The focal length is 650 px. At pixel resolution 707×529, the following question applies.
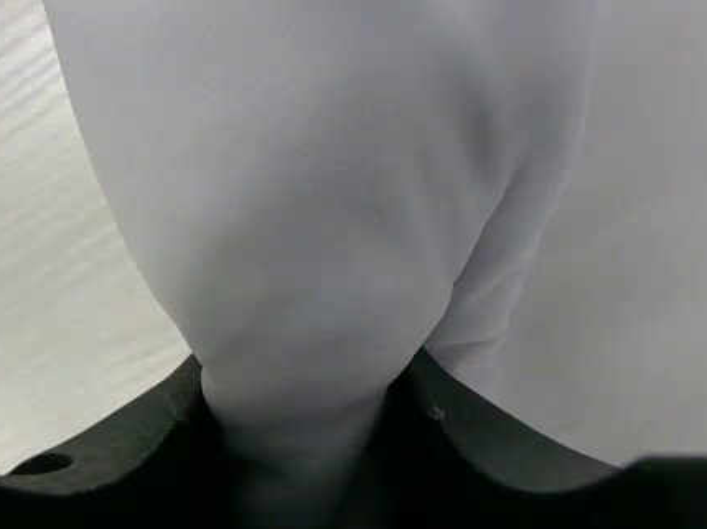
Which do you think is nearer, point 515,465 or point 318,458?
point 515,465

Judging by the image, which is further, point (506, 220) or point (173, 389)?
point (506, 220)

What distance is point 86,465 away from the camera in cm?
7.3

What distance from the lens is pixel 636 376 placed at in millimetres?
166

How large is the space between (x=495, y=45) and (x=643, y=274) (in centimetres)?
7.2

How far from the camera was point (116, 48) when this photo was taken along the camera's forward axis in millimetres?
105

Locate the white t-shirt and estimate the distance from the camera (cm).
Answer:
(322, 101), 10.0 cm

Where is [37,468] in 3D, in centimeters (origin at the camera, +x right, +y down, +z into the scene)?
(-3.6, 2.3, 7.1)

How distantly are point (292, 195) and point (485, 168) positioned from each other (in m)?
0.043

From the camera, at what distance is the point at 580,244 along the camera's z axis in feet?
0.510

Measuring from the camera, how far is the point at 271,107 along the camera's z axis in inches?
3.91

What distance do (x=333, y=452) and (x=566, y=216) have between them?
0.261 feet

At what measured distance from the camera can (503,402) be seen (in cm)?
16.6

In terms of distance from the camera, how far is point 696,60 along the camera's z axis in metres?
0.145

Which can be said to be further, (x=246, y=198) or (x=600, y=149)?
(x=600, y=149)

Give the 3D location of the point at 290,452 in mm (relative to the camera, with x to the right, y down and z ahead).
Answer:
(-11, 33, 112)

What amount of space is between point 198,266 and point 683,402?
0.132m

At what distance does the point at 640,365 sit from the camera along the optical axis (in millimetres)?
166
